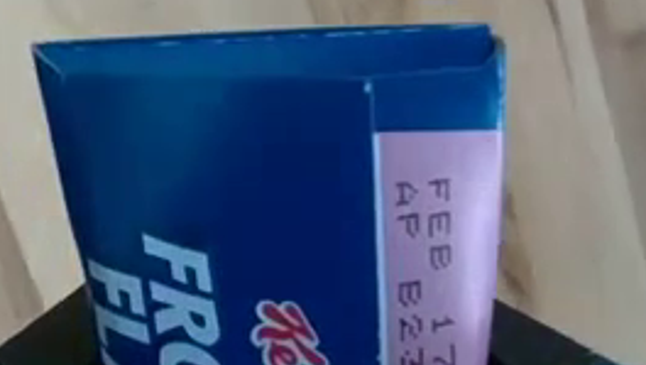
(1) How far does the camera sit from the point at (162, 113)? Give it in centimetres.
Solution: Approximately 6.6 centimetres.
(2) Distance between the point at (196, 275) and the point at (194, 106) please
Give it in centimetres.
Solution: Approximately 1.5 centimetres.
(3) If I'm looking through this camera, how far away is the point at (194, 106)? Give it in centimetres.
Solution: Approximately 6.5 centimetres.
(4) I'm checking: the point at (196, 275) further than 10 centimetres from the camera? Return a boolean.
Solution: False
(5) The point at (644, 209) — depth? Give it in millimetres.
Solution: Approximately 323 millimetres.
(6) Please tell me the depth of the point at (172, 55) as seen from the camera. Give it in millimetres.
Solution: Approximately 68 millimetres.
